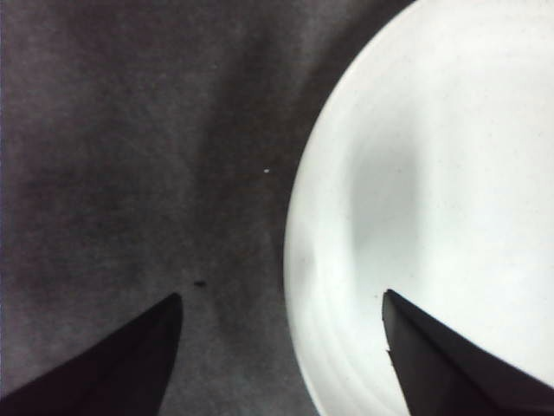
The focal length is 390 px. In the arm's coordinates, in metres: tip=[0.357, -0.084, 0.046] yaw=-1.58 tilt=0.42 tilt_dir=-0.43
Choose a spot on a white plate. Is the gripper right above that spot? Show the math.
White plate: pixel (451, 173)
Where the gripper would land: (284, 300)
Error right in the picture ≈ 0.072 m
Error up in the picture ≈ 0.044 m
Picture right, in the arm's axes = (cos(yaw), sin(yaw)) = (cos(-1.58), sin(-1.58)) = (-0.009, -1.000)
Picture up, in the arm's axes = (-sin(yaw), cos(yaw)) = (1.000, -0.009)
Move = error right * picture right + error up * picture up = 0.072 * (-0.009, -1.000) + 0.044 * (1.000, -0.009) = (0.043, -0.072) m
New position = tip + move = (0.357, -0.084) + (0.043, -0.072) = (0.400, -0.156) m
Length of the move = sqrt(0.043^2 + (-0.072)^2) = 0.084 m
Lined up (within 0.02 m)? 0.084 >= 0.02, so no
